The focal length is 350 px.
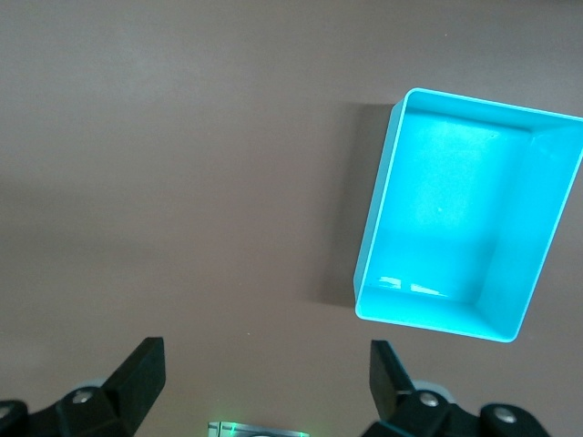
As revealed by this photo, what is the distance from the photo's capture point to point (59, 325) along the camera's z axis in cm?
64.0

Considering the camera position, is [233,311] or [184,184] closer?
[184,184]

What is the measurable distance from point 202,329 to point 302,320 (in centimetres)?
18.1

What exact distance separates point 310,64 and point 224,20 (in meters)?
0.141

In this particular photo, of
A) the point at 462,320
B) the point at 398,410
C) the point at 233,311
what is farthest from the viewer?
the point at 233,311

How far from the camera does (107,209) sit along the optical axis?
1.926 feet

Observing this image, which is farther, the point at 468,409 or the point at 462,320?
the point at 468,409

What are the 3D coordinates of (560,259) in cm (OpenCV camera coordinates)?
(44.7, 6.6, 58.5)

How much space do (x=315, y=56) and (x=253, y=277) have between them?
367 mm

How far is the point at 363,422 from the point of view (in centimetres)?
67.2

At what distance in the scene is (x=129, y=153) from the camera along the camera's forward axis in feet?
1.851

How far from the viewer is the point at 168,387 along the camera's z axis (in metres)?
0.665

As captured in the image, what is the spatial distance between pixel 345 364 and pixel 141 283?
0.394 meters

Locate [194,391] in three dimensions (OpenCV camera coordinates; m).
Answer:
(-0.188, 0.325, 0.665)

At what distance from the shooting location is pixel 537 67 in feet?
1.702

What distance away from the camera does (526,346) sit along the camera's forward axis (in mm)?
623

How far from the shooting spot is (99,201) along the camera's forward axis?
0.584m

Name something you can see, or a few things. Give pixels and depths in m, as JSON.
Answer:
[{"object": "bin", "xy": [375, 228], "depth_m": 0.479}]
